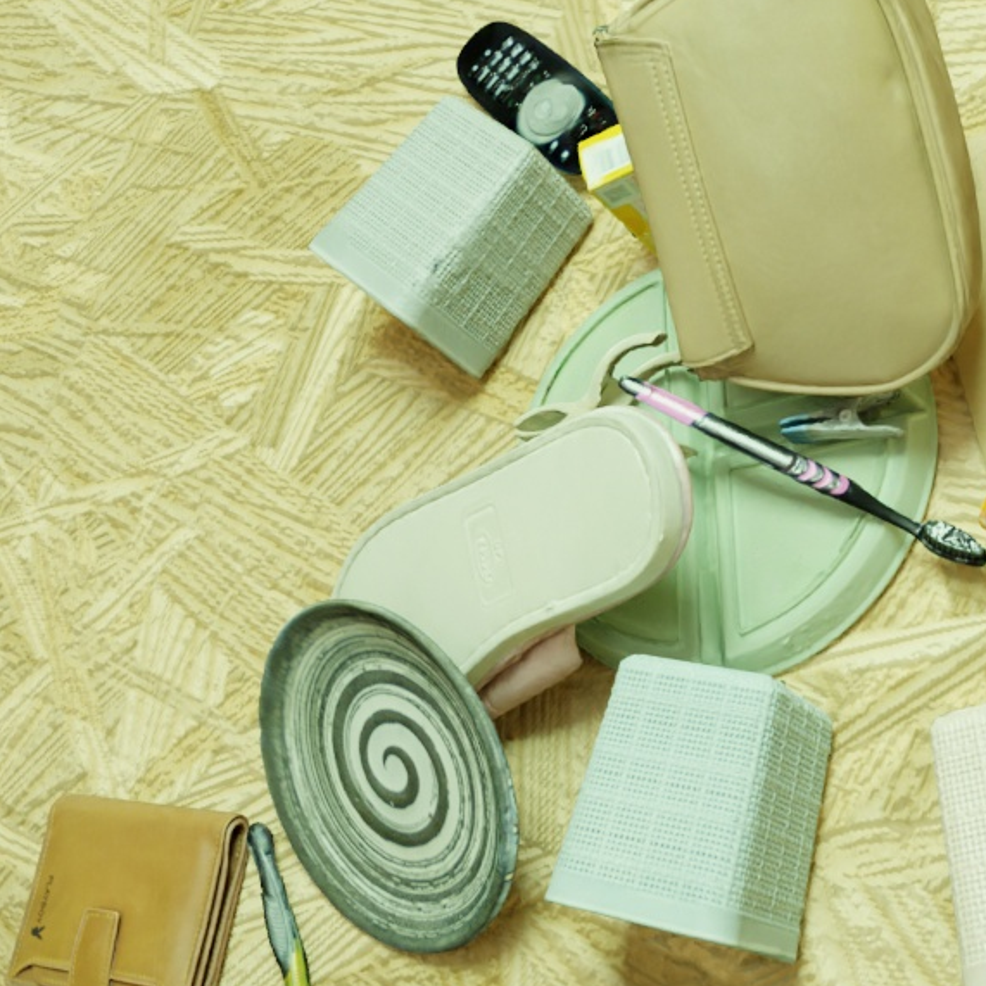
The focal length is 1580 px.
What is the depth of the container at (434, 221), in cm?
85.5
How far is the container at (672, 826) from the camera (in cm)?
69.0
